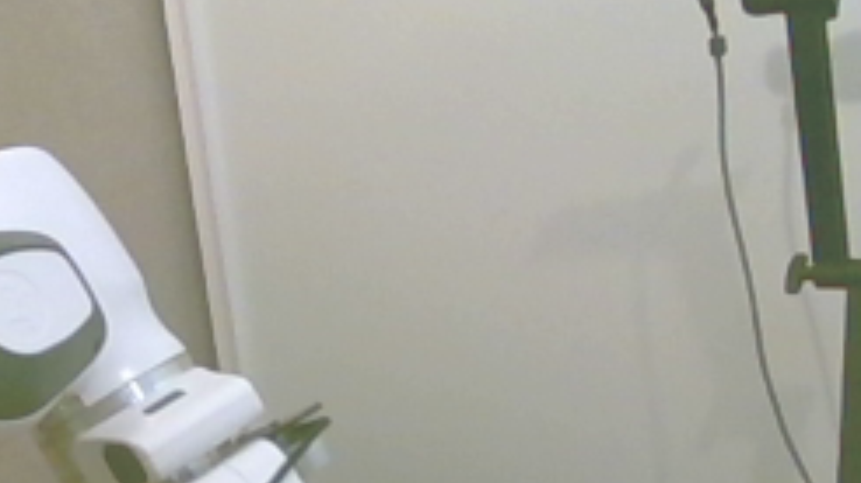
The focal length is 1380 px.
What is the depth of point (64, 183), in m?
0.669
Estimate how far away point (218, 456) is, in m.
0.614
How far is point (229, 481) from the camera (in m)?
0.605
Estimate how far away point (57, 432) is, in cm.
65.6
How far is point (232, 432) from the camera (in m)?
0.620
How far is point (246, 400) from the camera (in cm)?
62.5
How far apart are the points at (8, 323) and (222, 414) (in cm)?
10.3
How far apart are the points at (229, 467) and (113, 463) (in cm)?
6.0
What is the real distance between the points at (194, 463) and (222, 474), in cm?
1.7
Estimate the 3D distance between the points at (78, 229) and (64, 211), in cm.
1.1
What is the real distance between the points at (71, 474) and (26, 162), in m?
0.150
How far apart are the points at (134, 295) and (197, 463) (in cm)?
10.2
